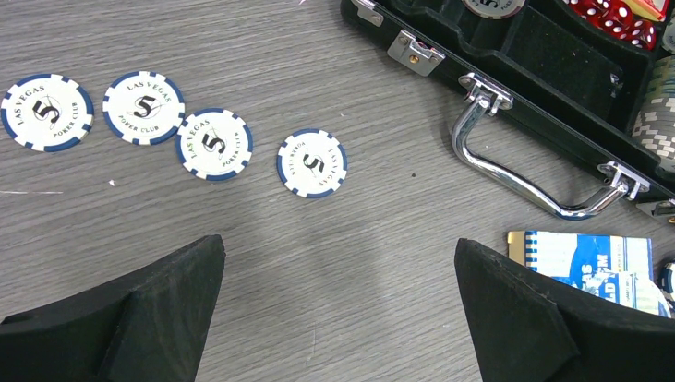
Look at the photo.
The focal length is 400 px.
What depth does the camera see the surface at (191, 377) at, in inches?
~4.8 inches

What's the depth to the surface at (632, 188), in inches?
~9.4 inches

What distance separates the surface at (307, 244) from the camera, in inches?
~8.8 inches

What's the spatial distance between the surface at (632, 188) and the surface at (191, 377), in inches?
~10.3 inches

